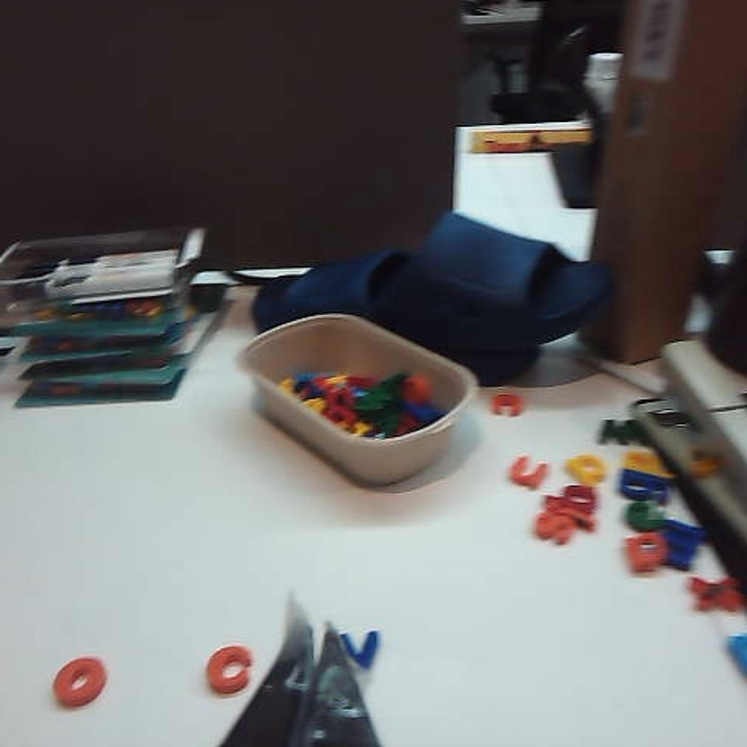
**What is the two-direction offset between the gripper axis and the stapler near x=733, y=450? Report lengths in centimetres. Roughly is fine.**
Right by 21 cm, down by 18 cm

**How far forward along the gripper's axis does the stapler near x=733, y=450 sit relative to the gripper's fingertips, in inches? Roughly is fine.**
Roughly 11 in

